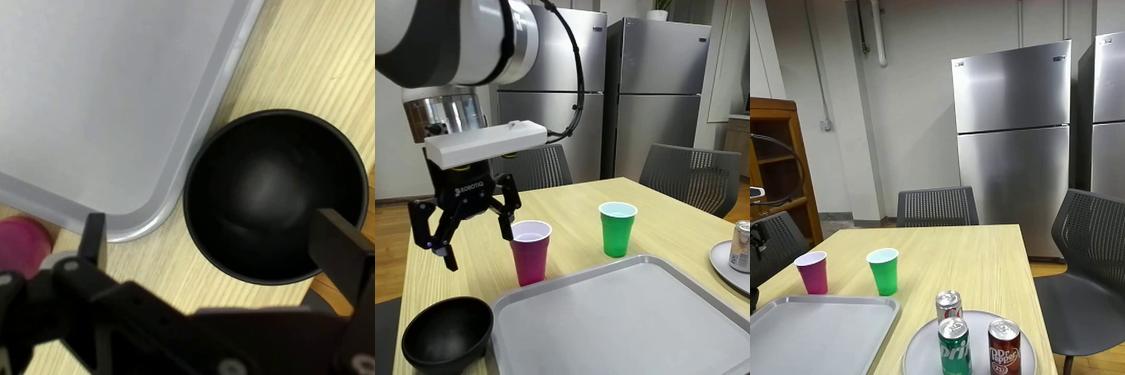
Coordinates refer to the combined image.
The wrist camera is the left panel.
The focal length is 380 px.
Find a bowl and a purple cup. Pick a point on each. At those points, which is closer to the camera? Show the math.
Bowl: at (272, 181), depth ≈ 30.7 cm
Purple cup: at (14, 242), depth ≈ 27.1 cm
Comparison: 27.1 < 30.7
Closer to the camera: purple cup
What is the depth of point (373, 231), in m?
1.05
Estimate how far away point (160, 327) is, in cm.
8.2
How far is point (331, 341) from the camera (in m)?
0.08
